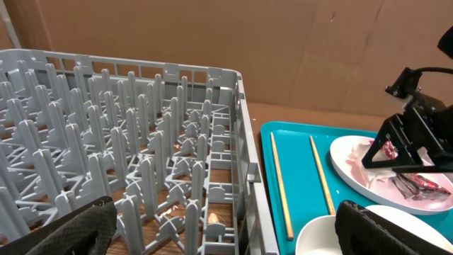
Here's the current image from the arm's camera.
Must the jaws be moved left so they line up with the pale pink-white plate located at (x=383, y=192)? Format: JSON
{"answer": false}

tcp to the pale pink-white plate along the approach axis, how far
Measure in inches. Round it. Format: JSON
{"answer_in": 8}

